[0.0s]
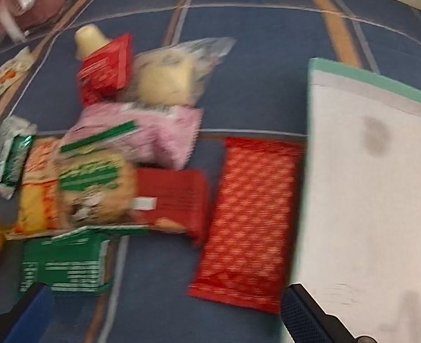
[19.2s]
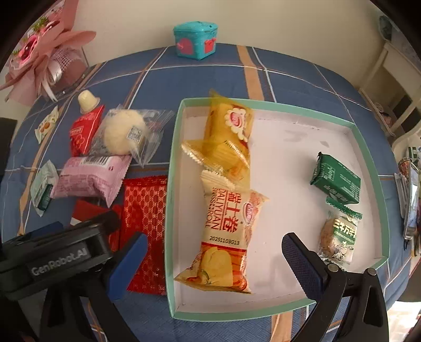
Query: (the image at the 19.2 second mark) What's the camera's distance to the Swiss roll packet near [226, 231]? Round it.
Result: 11 centimetres
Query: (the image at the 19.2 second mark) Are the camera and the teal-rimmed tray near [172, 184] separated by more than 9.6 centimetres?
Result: yes
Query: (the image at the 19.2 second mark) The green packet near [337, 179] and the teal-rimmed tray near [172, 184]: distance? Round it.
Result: 18 centimetres
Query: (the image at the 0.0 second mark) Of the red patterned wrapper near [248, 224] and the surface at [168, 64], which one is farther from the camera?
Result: the surface at [168, 64]
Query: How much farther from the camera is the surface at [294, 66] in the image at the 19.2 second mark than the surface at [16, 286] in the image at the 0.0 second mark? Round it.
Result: 13 centimetres
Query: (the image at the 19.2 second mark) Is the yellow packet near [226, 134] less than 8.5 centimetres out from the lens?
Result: no
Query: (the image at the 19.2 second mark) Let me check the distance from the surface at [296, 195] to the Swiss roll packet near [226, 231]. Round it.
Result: 10 centimetres
